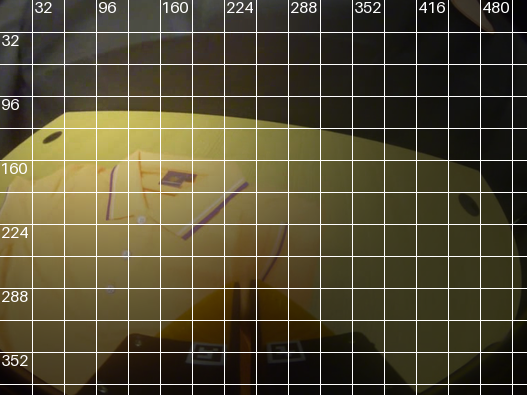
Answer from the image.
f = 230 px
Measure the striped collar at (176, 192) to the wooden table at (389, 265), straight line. 10.4 in
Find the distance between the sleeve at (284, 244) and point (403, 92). 14.2 in
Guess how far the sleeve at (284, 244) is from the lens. 8.3 in
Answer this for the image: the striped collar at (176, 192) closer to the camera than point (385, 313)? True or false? false
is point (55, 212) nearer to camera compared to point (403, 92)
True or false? true
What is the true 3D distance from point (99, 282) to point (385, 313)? 11.0 in
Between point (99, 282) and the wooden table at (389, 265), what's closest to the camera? point (99, 282)
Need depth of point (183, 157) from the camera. 11.5 in
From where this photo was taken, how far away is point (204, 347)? 2.5 in
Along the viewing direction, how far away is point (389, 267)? 8.4 in
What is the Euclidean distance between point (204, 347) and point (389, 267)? 8.7 in
